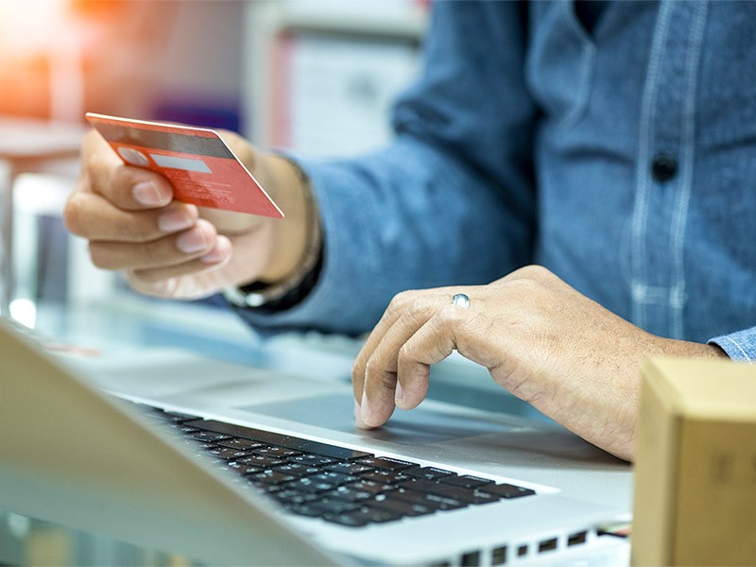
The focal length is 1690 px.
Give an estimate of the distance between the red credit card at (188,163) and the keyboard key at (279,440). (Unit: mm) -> 149 millimeters.
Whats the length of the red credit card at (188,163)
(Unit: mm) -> 100 millimeters.
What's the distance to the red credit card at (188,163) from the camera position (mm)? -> 775 millimeters.
